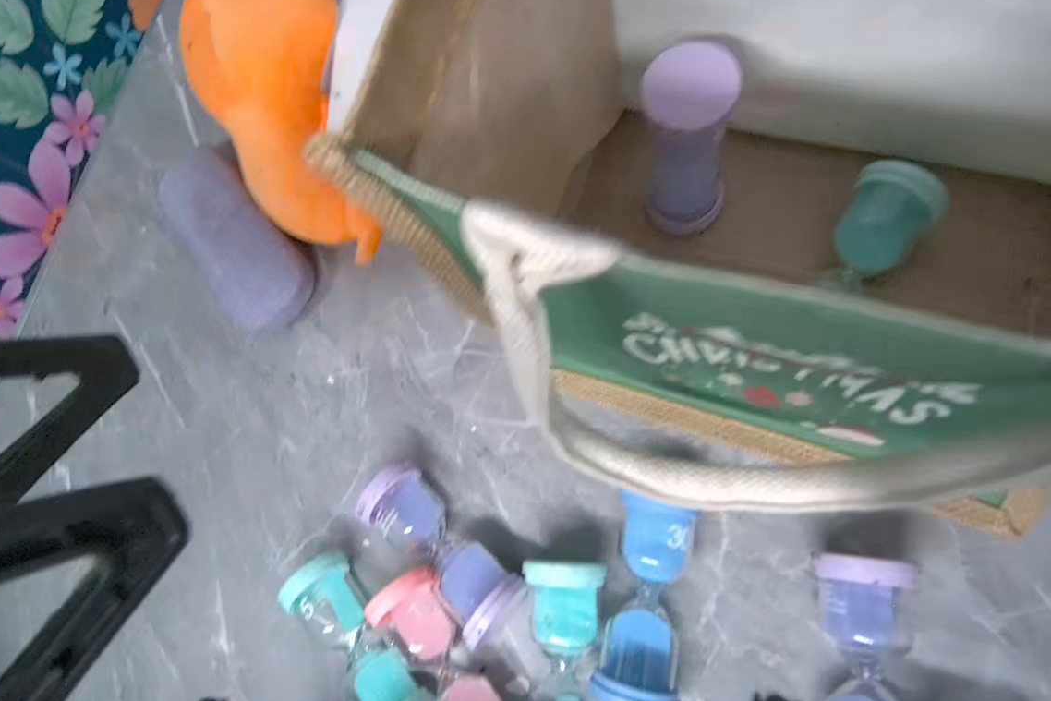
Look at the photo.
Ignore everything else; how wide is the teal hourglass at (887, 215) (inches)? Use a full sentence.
The real-world width of the teal hourglass at (887, 215) is close to 1.5in.
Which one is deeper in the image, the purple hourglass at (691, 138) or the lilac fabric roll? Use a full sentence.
Depth comparison of the lilac fabric roll and the purple hourglass at (691, 138): the farther is the lilac fabric roll.
